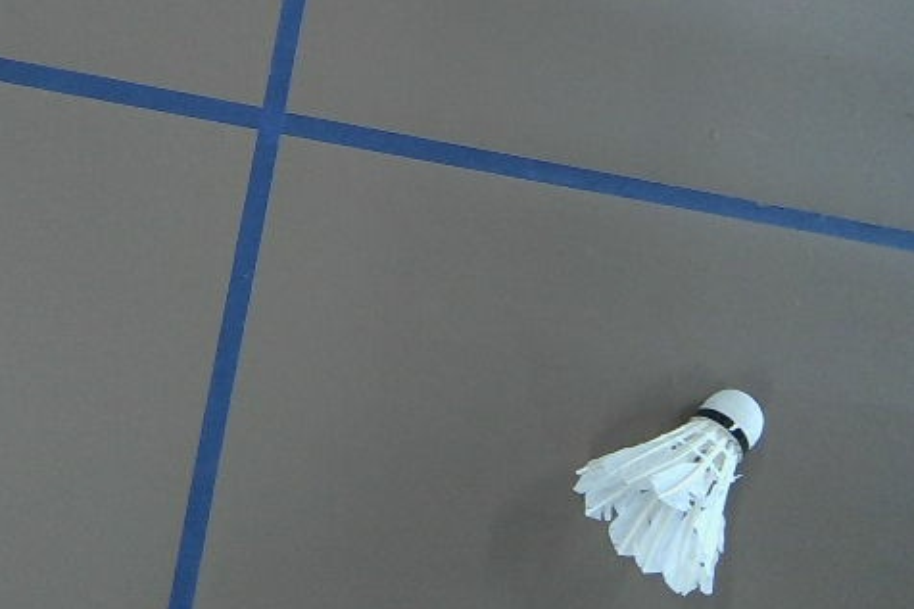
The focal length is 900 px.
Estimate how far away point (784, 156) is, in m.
0.44
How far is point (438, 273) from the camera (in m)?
0.41
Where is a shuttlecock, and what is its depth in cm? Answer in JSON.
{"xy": [663, 488], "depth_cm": 36.0}
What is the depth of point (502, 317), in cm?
41.1
